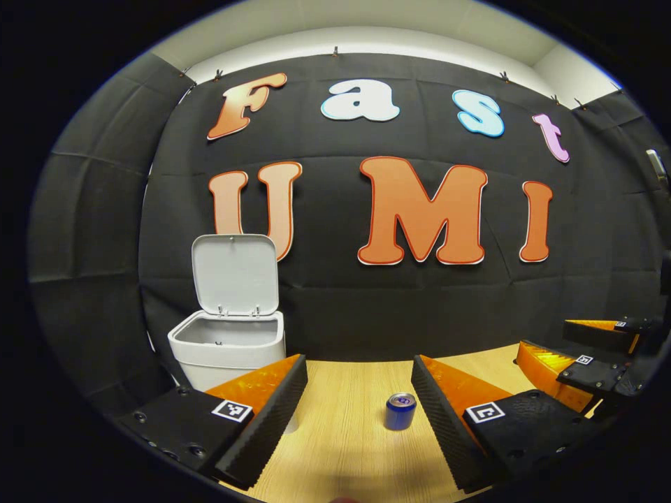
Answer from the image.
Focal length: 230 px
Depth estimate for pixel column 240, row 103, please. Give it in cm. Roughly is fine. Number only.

63

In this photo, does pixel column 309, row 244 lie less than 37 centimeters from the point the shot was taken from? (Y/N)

N

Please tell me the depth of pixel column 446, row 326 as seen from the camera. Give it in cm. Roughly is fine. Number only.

63

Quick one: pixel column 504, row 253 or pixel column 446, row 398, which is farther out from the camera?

pixel column 504, row 253

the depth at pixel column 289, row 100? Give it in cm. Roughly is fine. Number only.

61

